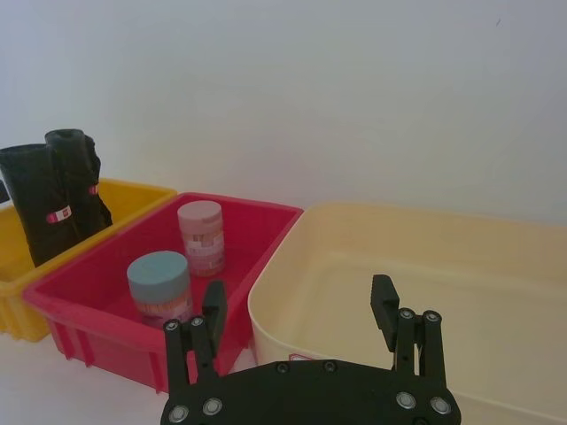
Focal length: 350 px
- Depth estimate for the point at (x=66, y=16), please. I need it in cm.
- 53.4 centimetres
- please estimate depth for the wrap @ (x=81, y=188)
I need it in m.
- 0.419 metres
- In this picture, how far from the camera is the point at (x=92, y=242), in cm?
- 35.8 centimetres
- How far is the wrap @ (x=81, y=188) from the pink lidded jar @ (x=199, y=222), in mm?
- 164 millimetres
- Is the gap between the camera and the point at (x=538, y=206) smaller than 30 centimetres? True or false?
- false
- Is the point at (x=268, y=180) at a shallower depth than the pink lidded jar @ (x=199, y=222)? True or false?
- false
